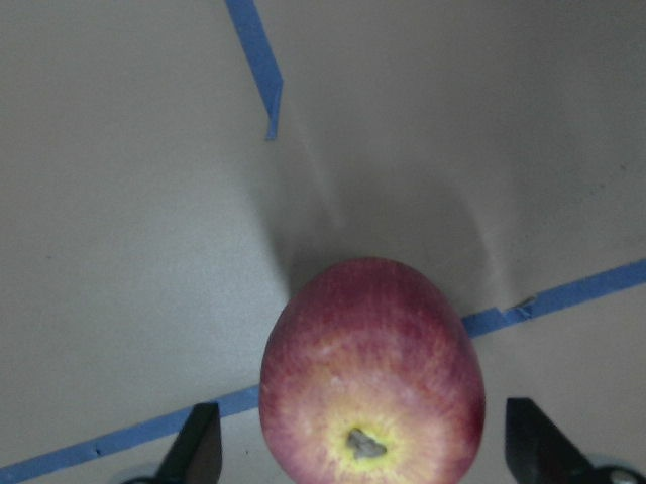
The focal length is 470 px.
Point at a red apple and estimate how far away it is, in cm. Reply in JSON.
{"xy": [373, 388], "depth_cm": 12.9}
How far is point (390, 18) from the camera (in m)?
0.169
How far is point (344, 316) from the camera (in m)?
0.137
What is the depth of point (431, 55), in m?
0.171
